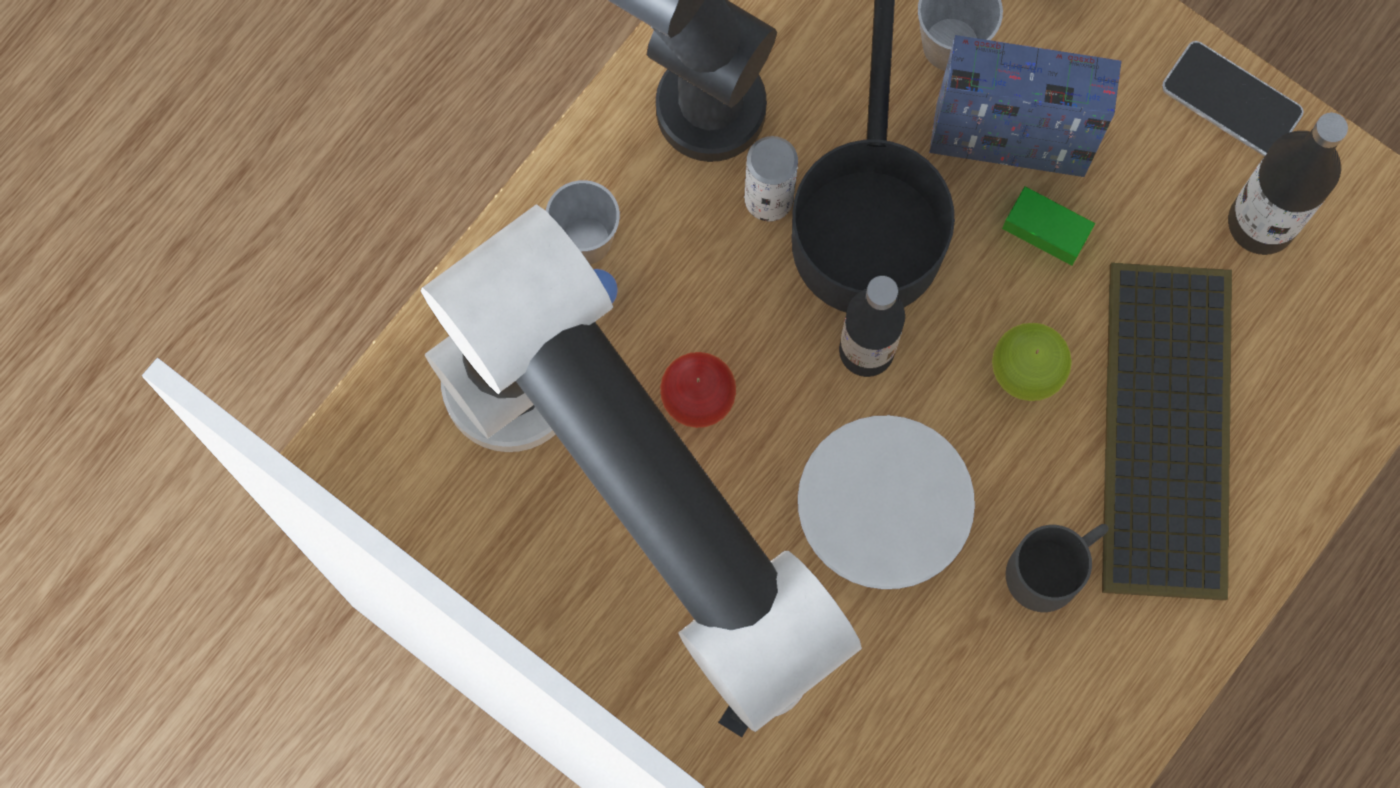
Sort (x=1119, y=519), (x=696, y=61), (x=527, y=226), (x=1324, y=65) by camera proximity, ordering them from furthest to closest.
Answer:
(x=1324, y=65)
(x=1119, y=519)
(x=696, y=61)
(x=527, y=226)

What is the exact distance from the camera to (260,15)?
11.953ft

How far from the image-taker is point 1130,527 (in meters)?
2.574

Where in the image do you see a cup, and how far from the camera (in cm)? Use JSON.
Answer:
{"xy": [586, 217], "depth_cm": 266.2}

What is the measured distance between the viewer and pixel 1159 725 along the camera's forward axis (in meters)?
2.539

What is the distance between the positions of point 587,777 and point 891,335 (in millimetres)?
778

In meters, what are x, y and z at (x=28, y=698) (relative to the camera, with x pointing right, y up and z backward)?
(-0.931, -0.422, -3.406)

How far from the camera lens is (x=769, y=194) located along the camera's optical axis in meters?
2.572

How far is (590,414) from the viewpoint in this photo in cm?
204.2

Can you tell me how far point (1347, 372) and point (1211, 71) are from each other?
36.3cm

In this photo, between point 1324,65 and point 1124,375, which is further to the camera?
point 1324,65

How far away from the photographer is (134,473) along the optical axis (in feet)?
11.420

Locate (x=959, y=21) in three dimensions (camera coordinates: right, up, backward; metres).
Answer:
(0.287, 0.412, -2.717)

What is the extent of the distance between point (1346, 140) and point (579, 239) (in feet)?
2.776

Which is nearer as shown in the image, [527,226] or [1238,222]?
[527,226]

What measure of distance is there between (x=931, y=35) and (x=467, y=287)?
35.15 inches

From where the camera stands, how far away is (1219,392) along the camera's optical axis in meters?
2.605

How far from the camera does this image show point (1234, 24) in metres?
3.640
